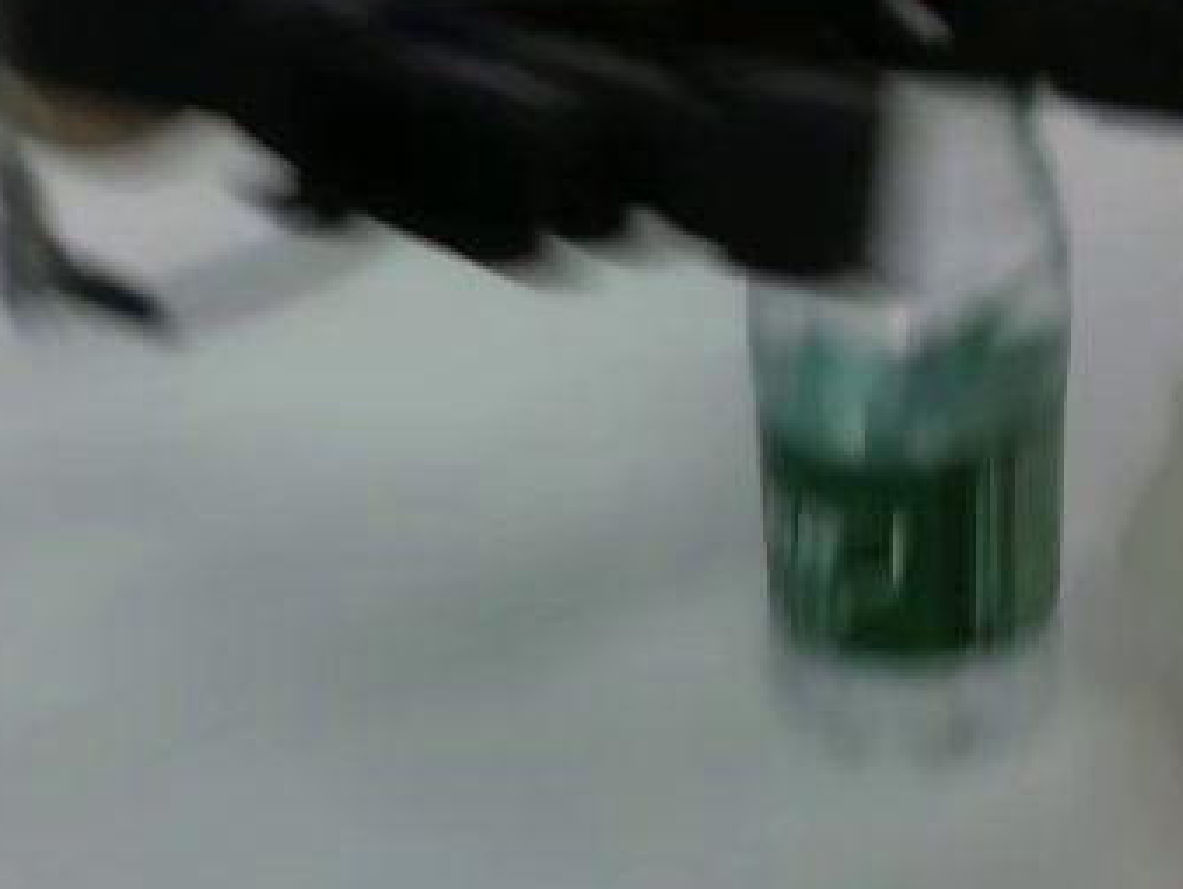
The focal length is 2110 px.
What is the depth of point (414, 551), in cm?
53.0
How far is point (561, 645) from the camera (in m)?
0.49
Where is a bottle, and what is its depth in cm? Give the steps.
Position in the image: (911, 383)
Opposite edges: (761, 418), (1062, 418)
Size in the image = 1062 - 761 = 301 px
Actual size: about 5.6 cm
Distance from the camera = focal length * actual size / size in the image = 2110 * 5.6 / 301 = 39.3 cm
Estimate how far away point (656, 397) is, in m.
0.58
